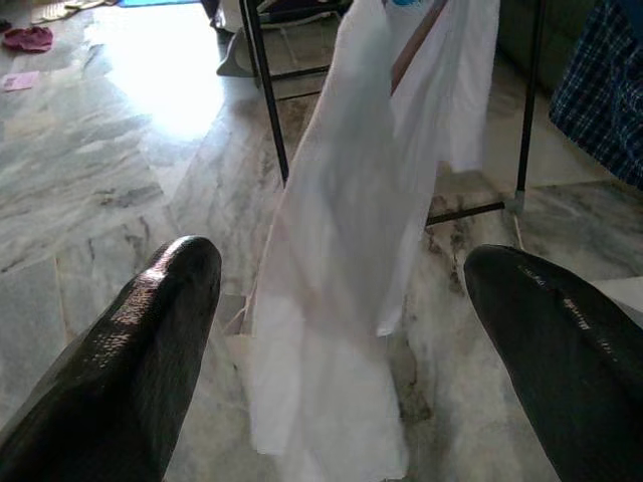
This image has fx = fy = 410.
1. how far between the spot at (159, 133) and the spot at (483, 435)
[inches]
48.0 inches
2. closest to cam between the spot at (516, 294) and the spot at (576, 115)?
the spot at (516, 294)
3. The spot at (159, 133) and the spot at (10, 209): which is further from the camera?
the spot at (159, 133)
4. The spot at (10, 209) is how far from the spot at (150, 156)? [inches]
15.7 inches
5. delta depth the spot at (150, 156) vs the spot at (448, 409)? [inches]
19.1 inches
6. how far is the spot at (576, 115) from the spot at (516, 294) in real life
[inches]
29.6 inches
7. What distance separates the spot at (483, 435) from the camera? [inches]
28.8 inches
